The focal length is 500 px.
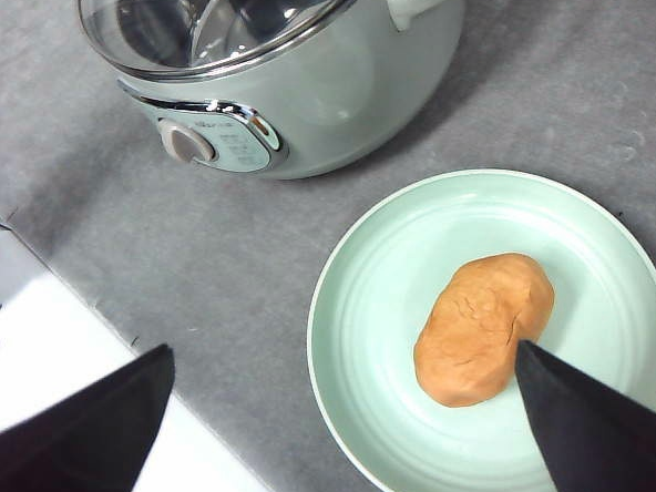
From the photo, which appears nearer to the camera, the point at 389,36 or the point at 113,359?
the point at 389,36

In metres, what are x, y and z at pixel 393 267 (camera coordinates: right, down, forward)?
(0.044, 0.014, 0.333)

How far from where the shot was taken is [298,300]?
0.358 m

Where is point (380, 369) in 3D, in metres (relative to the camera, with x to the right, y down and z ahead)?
(0.033, 0.077, 0.313)

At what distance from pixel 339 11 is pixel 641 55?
216mm

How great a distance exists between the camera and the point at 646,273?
0.853 ft

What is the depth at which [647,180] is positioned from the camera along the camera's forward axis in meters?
0.300

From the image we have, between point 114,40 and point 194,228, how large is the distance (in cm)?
15.0

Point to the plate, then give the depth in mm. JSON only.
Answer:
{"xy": [358, 306], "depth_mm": 330}

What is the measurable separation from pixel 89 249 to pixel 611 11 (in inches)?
17.90

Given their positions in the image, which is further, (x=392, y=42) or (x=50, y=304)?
(x=50, y=304)

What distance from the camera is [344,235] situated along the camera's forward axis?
363 millimetres

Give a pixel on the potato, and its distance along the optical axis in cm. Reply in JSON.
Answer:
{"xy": [483, 330], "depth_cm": 24.5}

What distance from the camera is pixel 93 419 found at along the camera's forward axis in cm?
9.0

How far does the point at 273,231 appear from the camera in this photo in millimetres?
387

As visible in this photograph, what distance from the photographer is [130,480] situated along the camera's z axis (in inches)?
4.10

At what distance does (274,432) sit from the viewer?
0.330 m

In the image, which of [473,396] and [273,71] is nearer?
[473,396]

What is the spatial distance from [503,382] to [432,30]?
20.7 centimetres
